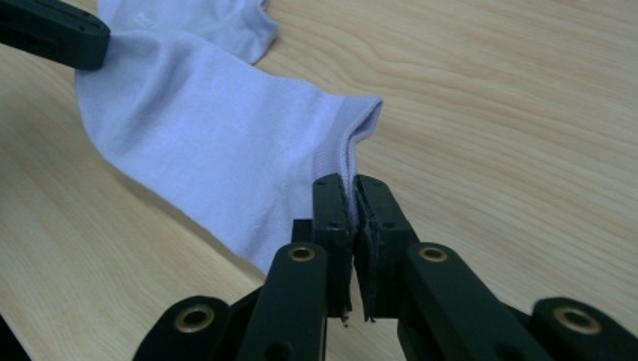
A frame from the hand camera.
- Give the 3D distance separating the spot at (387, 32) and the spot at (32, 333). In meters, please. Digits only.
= 0.269
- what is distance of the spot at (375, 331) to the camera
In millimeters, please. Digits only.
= 141
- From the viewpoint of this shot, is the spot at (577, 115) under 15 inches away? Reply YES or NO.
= YES
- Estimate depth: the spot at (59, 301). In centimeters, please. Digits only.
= 16.7
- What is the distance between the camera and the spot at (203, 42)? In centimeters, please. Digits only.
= 18.4
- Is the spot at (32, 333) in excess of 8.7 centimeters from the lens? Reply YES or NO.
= YES
